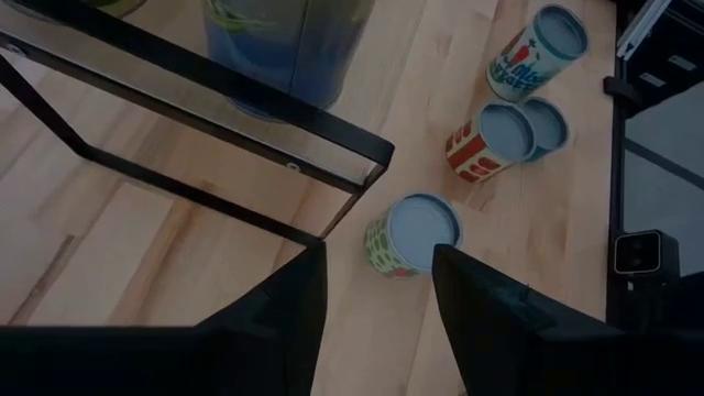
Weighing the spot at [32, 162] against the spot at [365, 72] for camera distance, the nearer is the spot at [365, 72].
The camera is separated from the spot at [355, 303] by 300 millimeters.
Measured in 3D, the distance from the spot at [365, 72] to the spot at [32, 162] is 262 millimeters.
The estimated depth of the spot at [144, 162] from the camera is 287 millimeters.
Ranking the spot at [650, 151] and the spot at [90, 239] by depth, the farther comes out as the spot at [650, 151].
